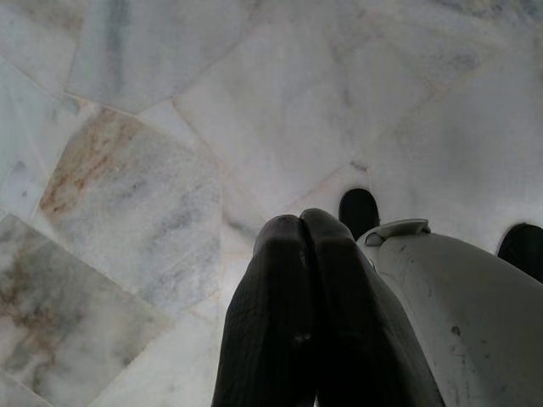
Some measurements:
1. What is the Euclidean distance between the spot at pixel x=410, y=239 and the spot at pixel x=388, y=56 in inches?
I'd say 18.9 inches.
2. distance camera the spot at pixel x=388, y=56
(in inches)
24.5 inches, roughly.
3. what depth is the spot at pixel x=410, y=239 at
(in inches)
Somewhere near 10.1 inches.
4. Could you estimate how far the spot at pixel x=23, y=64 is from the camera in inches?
It's roughly 28.8 inches from the lens.
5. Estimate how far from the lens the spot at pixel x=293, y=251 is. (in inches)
Approximately 2.8 inches.
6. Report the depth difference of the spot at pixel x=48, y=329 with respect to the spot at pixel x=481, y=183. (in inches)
5.5 inches farther.
